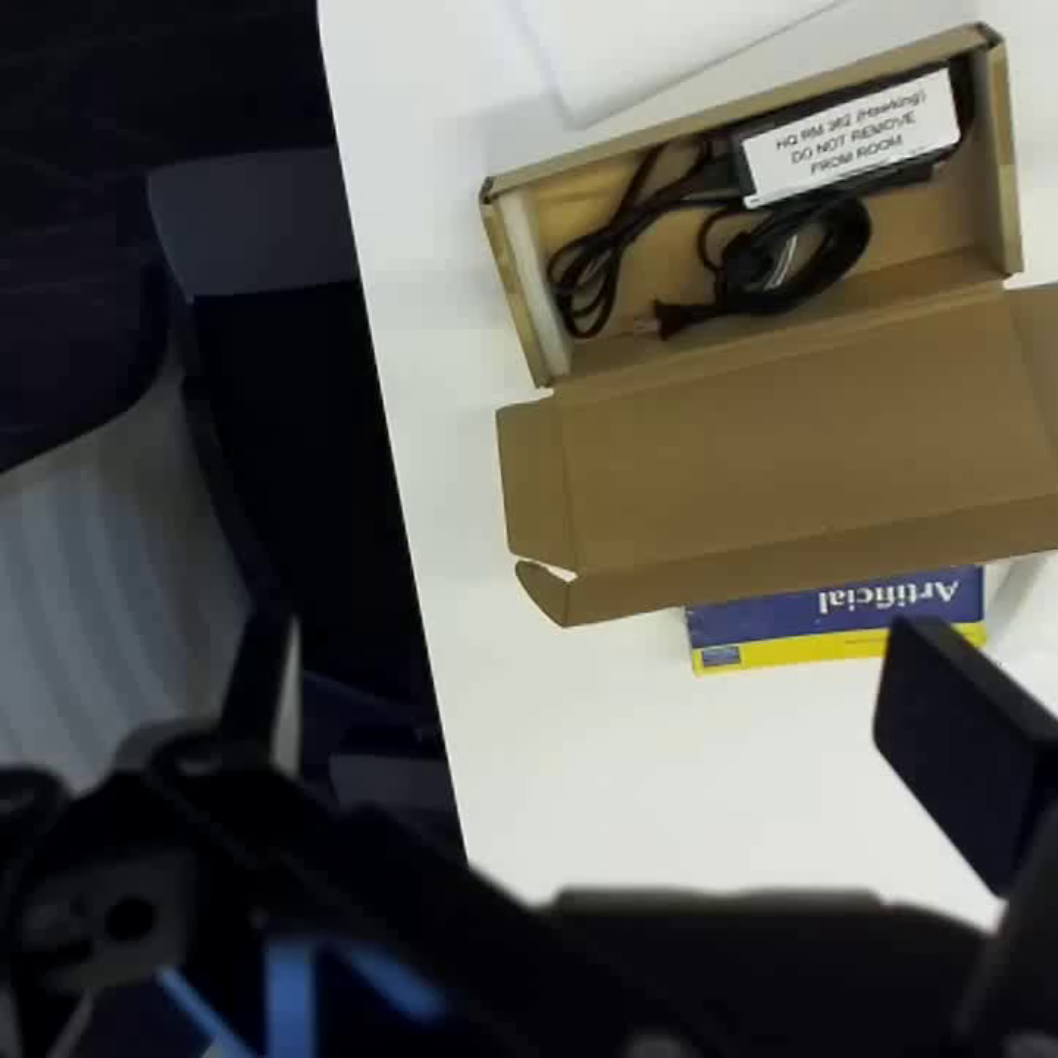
Is the white label under 2.4 cm across?
1: Yes
2: No
-> 2
Using the box at pixel (875,435) as the anchor, which vertical direction in the image is the white label? Choose up or down.
1: up
2: down
-> 1
